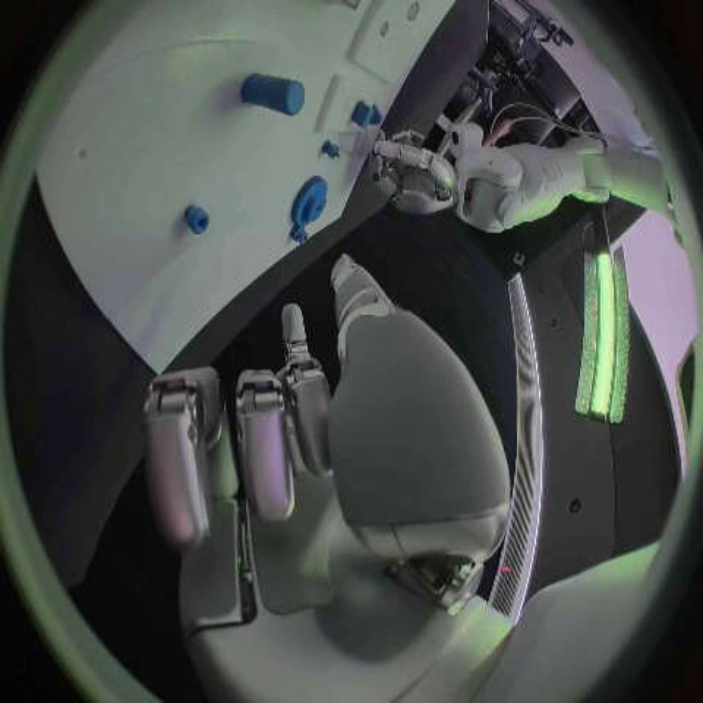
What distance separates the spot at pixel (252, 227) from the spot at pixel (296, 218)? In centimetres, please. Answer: about 6.9 centimetres
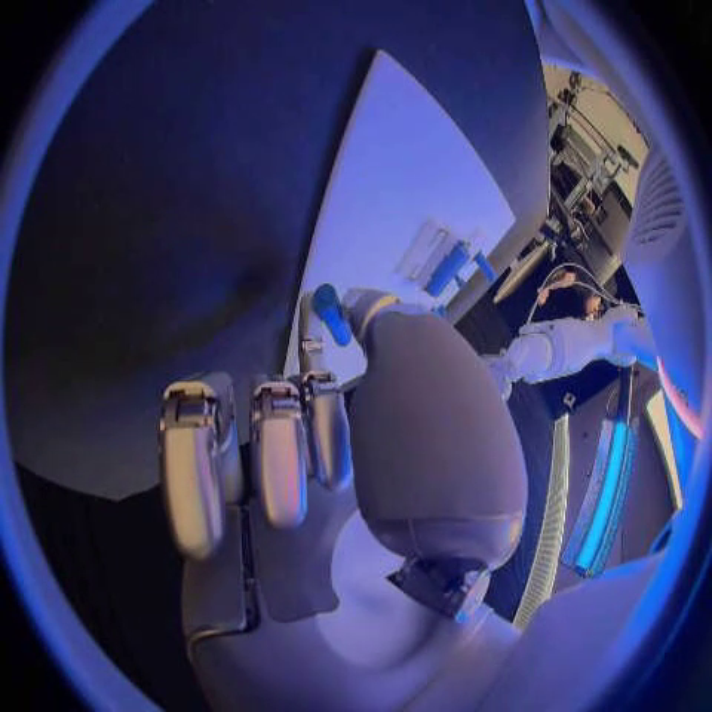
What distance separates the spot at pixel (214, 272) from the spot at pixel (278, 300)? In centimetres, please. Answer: about 5.2 centimetres
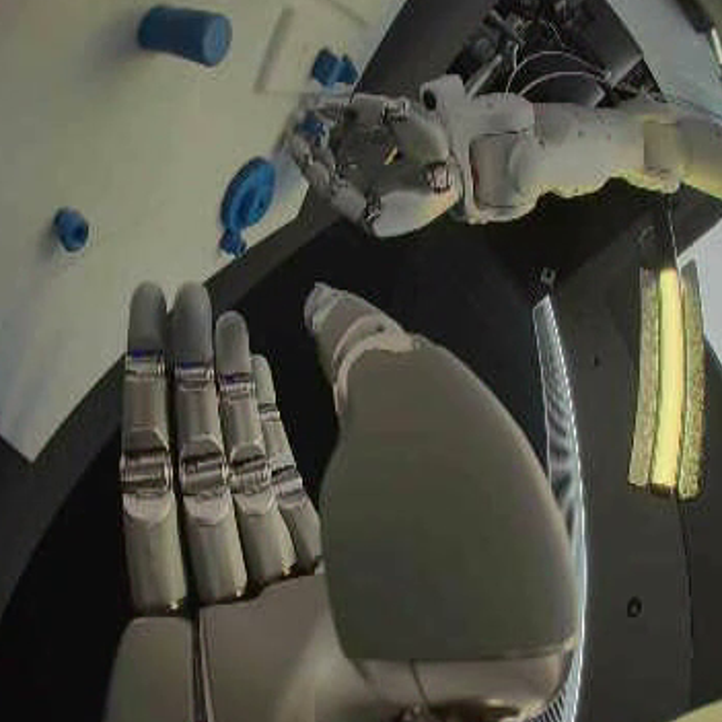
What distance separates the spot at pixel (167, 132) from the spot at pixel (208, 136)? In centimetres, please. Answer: about 3.7 centimetres
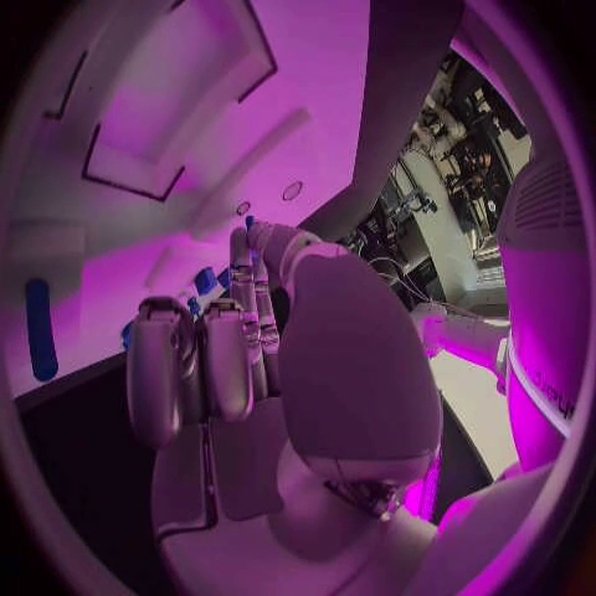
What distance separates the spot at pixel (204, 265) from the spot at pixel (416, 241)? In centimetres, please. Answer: about 169.0 centimetres
